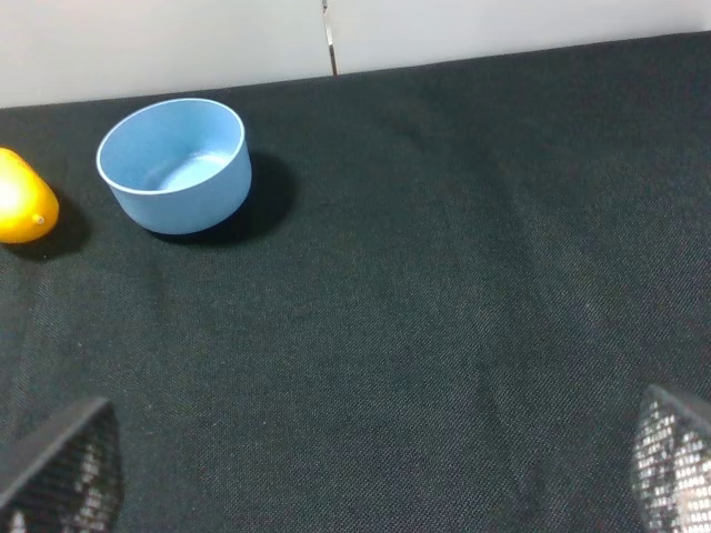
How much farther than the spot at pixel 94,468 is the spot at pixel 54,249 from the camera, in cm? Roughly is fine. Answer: 43 centimetres.
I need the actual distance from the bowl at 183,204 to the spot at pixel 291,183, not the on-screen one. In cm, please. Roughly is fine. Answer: 10 centimetres.
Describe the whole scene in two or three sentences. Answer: A light blue bowl sits on a black cloth-covered surface, with a shiny yellow object partly cut off at the left edge. A white surface with a dark vertical gap runs along the back. Blurry gripper fingers with a textured inner surface show in the two lower corners.
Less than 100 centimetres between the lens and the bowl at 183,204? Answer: Yes.
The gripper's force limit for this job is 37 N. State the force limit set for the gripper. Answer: 37 N
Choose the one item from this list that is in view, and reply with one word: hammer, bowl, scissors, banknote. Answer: Bowl
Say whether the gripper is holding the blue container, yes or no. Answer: No, it isn't.
